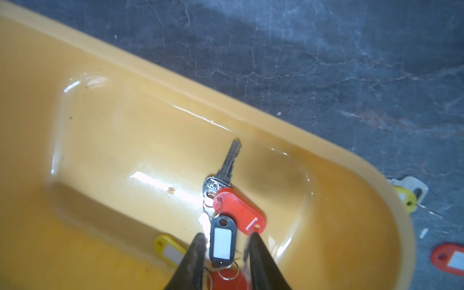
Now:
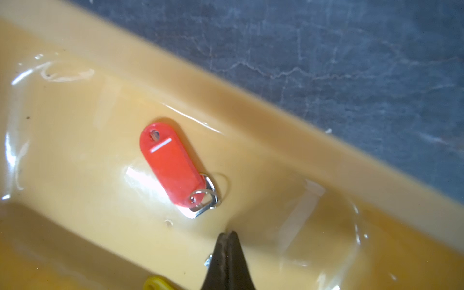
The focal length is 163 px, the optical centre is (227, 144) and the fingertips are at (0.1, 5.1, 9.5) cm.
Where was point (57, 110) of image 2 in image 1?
[91, 112]
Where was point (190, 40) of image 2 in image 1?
[181, 58]
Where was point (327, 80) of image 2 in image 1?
[274, 79]
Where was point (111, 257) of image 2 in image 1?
[128, 222]
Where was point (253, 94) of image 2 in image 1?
[226, 92]
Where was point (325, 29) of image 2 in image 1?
[268, 46]
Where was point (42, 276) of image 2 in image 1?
[79, 237]
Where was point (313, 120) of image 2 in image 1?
[268, 107]
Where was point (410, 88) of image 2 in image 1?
[329, 81]
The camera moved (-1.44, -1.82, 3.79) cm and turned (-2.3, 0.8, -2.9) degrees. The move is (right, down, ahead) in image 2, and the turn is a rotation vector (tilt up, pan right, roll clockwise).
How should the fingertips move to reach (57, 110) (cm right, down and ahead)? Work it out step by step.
In image 1: (91, 112)
Lens distortion: small
Without the rotation = (91, 112) rotated by (2.3, -0.8, 2.9) degrees = (88, 98)
Shift in x = 88 - 57 = 31 px
Pixels from centre = 88 - 227 = -139 px
Depth = (focal length * move right - pixels from centre * move ahead) / shift = (163 * (-1.44) - (-139) * 3.79) / 31 = (-234.72 - (-526.81)) / 31 = 292.09 / 31 = 9.4 cm
Right of the camera ~ -9.9 cm
Down from the camera ~ -1.8 cm
From the fingertips = (right, down, depth) - fingertips = (-9.9, -1.8, 9.4) - (0.1, 5.1, 9.5) = (-10.0, -6.9, -0.1) cm
If I closed now, would that point be between the fingertips? no
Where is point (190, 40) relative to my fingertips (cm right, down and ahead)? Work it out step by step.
In image 1: (181, 58)
Lens distortion: small
Without the rotation = (181, 58) rotated by (2.3, -0.8, 2.9) degrees = (182, 47)
Shift in x = 182 - 190 = -8 px, too small to triangulate
Depth ~ 8.2 cm
Right of the camera ~ -1.9 cm
Down from the camera ~ -4.8 cm
From the fingertips = (right, down, depth) - fingertips = (-1.9, -4.8, 8.2) - (0.1, 5.1, 9.5) = (-2.0, -9.9, -1.3) cm
If I closed now, would that point be between the fingertips? no
